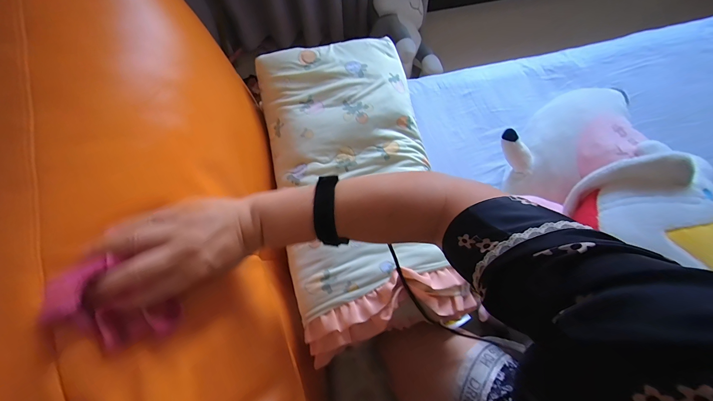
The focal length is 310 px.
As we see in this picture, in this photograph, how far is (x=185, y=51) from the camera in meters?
0.42

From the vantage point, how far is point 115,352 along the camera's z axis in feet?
0.90

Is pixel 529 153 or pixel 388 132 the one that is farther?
pixel 529 153

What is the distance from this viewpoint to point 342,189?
1.034 ft

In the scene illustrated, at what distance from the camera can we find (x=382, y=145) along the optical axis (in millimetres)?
532

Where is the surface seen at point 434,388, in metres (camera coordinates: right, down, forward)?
(0.132, 0.319, 0.520)

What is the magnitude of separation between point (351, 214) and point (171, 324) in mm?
200

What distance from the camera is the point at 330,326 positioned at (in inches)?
16.86

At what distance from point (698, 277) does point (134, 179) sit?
432mm

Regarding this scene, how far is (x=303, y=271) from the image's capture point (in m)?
0.47

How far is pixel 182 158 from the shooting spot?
34.2 cm

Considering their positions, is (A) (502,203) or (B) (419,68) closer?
(A) (502,203)

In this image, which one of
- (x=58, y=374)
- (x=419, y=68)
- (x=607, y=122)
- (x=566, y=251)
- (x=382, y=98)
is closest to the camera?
(x=566, y=251)

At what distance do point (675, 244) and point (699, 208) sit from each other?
60 millimetres

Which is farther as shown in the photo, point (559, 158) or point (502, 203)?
point (559, 158)

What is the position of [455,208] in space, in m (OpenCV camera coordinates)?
(0.091, 0.007, 0.283)

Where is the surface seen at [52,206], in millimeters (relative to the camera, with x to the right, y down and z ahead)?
(-271, 5, 273)

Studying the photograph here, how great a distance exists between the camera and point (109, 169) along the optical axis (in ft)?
0.97

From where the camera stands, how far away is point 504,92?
865 millimetres

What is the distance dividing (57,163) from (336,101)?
372 millimetres

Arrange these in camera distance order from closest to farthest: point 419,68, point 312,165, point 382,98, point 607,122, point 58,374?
point 58,374 < point 312,165 < point 382,98 < point 607,122 < point 419,68

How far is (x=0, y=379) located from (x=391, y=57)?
64.9cm

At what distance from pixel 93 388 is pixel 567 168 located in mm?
776
